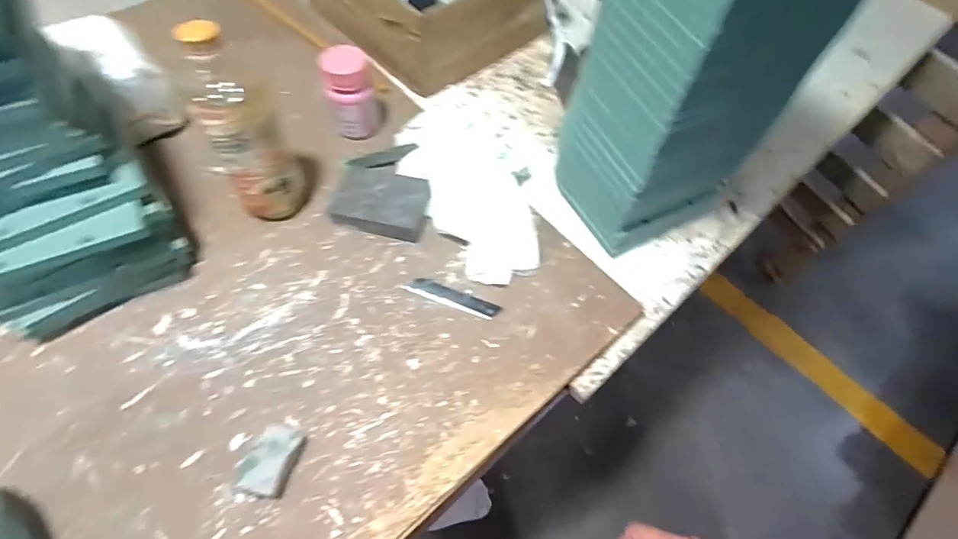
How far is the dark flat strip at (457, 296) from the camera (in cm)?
49.1
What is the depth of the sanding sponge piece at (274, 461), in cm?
39.2
